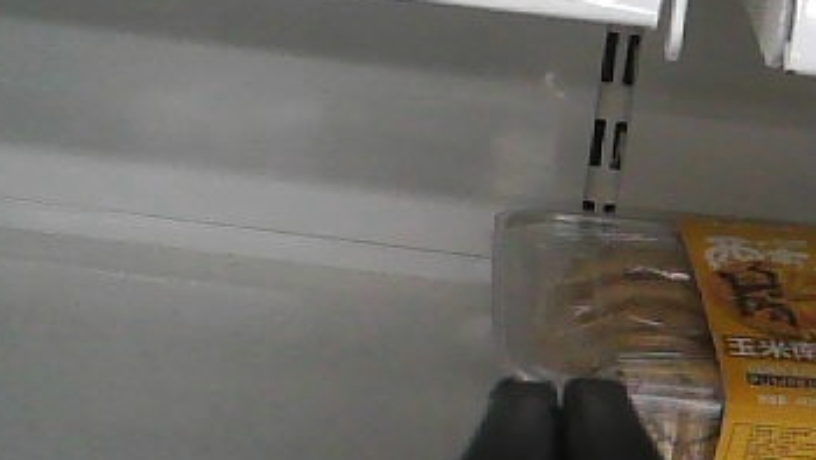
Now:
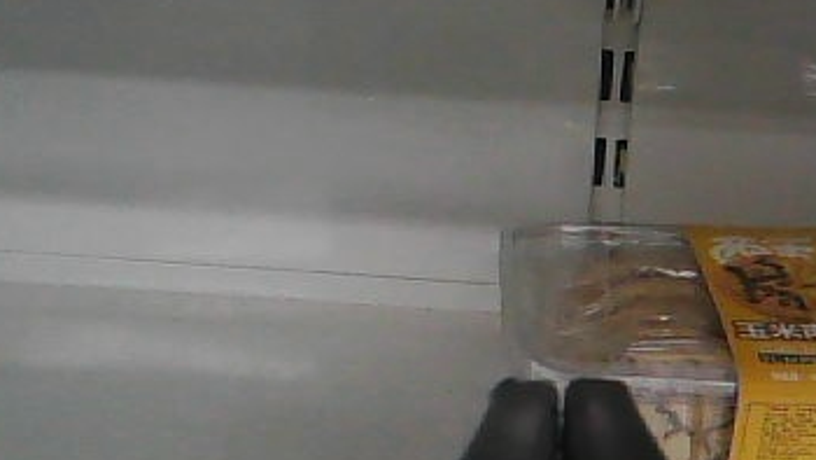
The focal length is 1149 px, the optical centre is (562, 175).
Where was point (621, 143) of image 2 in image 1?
[620, 125]
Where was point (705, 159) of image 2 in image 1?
[704, 147]
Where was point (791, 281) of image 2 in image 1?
[783, 292]
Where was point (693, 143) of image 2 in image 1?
[693, 131]
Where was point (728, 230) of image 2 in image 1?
[723, 225]
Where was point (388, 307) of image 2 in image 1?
[377, 274]
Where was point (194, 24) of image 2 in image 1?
out of view
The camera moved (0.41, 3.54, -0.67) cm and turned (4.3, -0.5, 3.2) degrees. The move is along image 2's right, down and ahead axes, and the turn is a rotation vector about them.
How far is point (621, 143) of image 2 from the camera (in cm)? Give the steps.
Match in image 1: (620, 125)
Lens distortion: small
Without the rotation = (620, 125) rotated by (-4.3, 0.5, -3.2) degrees = (630, 208)
Disparity in y = 208 - 143 = 65 px
Pixels from centre = 208 - 175 = 33 px
Depth = (focal length * move down - pixels from centre * move ahead) / disparity = (1149 * 3.54 - 33 * (-0.67)) / 65 = (4067.46 - (-22.11)) / 65 = 4089.57 / 65 = 62.9 cm
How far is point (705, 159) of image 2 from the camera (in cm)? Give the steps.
Match in image 1: (704, 147)
Lens distortion: small
Without the rotation = (704, 147) rotated by (-4.3, 0.5, -3.2) degrees = (715, 225)
Disparity in y = 225 - 159 = 66 px
Pixels from centre = 225 - 175 = 50 px
Depth = (focal length * move down - pixels from centre * move ahead) / disparity = (1149 * 3.54 - 50 * (-0.67)) / 66 = (4067.46 - (-33.5)) / 66 = 4100.96 / 66 = 62.1 cm
